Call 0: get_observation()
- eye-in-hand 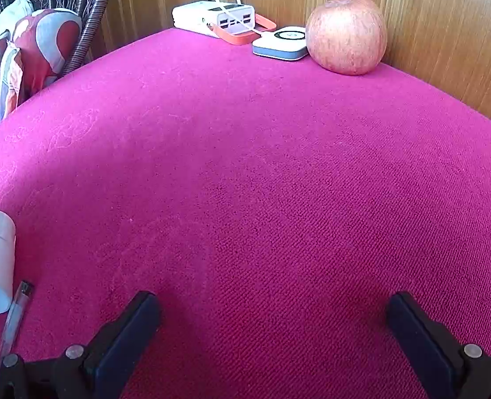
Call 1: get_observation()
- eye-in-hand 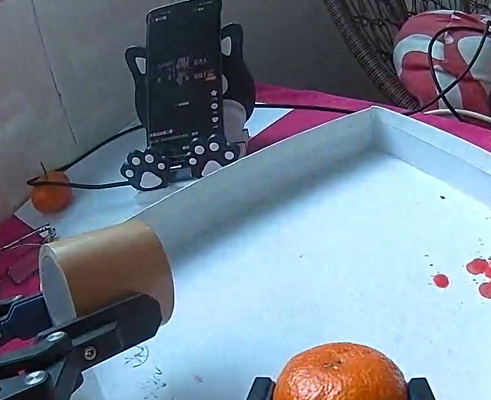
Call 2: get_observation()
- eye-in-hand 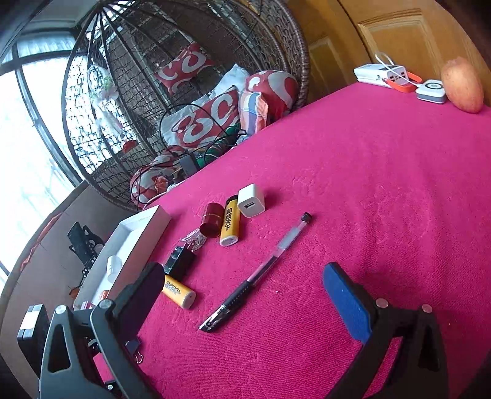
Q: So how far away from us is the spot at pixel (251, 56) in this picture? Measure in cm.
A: 70.4
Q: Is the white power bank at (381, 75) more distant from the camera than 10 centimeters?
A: Yes.
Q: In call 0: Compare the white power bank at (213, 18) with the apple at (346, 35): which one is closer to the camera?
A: apple
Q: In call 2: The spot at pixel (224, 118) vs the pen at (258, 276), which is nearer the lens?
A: pen at (258, 276)
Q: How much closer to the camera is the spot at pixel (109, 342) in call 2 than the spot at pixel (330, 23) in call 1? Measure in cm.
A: 73.3
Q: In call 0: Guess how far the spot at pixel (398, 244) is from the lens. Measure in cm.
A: 12.2
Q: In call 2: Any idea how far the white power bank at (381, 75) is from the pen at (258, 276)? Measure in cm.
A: 44.9
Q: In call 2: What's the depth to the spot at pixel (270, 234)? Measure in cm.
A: 19.2
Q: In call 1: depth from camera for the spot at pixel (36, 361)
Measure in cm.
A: 10.8
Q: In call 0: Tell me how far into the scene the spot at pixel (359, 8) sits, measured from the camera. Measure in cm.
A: 18.5
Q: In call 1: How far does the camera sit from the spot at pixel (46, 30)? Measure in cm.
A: 40.1
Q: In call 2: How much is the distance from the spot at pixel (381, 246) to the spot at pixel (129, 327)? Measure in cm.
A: 16.4
